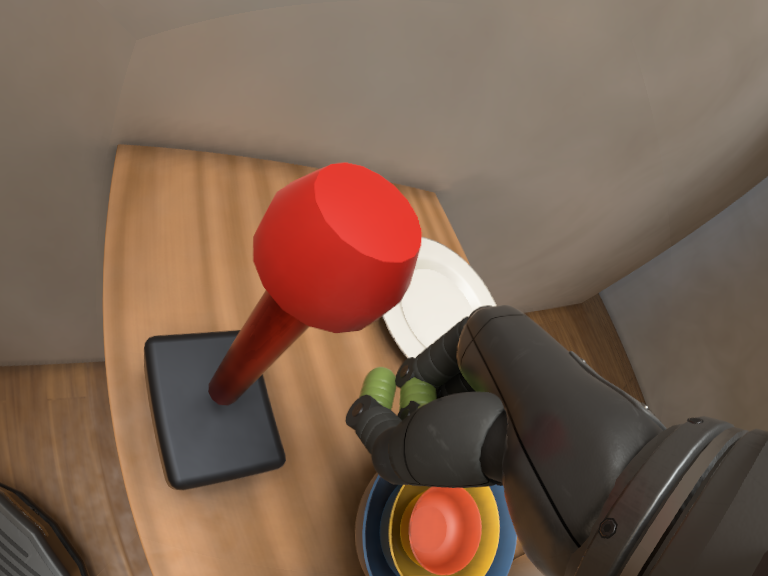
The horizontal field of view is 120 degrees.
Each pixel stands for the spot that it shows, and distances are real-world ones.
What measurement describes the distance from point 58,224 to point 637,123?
1045 mm

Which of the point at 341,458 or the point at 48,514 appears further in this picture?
the point at 48,514

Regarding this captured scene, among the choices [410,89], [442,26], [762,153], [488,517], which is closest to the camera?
[488,517]

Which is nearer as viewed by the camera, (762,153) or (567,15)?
(567,15)

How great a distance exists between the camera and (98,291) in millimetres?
518

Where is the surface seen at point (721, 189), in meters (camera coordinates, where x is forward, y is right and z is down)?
(1.312, 1.795, -0.524)

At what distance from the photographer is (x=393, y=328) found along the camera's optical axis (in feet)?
1.280

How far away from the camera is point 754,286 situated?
2.033 m

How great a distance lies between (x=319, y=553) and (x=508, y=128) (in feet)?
1.977

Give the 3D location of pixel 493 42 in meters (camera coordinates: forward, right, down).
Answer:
(0.359, 0.132, -0.296)

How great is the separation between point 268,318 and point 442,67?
40.2cm

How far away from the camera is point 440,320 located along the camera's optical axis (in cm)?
46.0

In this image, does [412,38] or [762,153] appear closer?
[412,38]

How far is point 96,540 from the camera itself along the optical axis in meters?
0.534

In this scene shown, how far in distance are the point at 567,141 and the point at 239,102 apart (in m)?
0.573

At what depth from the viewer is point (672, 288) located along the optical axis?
2685 mm

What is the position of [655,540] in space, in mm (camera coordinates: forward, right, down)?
(38, 44, 41)

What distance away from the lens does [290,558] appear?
0.227 m

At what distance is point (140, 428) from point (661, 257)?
380.5cm

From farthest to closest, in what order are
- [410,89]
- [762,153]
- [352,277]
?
[762,153] > [410,89] > [352,277]

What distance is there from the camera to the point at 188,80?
0.939 feet

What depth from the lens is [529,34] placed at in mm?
355

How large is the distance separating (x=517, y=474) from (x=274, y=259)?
7.2 cm
